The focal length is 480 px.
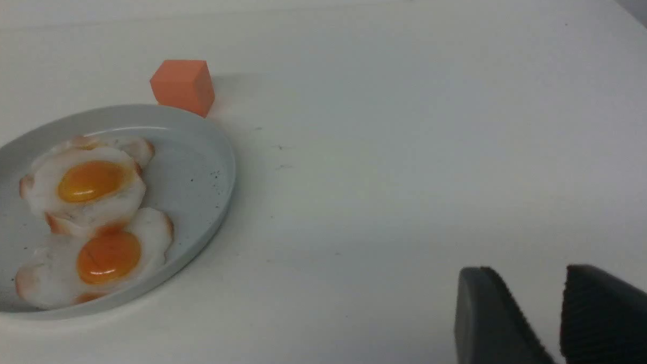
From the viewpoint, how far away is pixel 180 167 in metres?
0.36

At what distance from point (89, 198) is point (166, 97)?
10.8cm

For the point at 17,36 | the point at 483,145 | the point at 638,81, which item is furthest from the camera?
the point at 17,36

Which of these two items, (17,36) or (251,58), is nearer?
(251,58)

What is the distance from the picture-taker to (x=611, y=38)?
1.494ft

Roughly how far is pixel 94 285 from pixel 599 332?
0.859 ft

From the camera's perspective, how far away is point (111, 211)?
1.033ft

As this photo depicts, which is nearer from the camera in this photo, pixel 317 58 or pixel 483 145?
pixel 483 145

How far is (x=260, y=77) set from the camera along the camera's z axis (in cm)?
44.6

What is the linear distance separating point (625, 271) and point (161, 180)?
0.984 feet

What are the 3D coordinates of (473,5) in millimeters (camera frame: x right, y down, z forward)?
(162, -192, 525)

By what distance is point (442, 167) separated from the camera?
0.34 m

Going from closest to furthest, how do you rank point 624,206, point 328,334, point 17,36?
point 328,334
point 624,206
point 17,36

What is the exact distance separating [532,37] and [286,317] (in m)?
0.37

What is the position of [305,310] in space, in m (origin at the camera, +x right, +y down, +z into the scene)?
(-0.010, 0.071, 0.267)

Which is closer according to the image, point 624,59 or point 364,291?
point 364,291

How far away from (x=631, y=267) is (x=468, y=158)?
0.402ft

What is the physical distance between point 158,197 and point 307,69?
0.19 metres

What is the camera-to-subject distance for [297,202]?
12.89 inches

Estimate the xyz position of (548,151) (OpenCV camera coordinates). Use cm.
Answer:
(16.2, -2.2, 34.6)

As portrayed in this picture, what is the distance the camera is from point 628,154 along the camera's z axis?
339 millimetres

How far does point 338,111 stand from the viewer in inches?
15.70

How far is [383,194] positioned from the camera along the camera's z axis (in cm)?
32.7
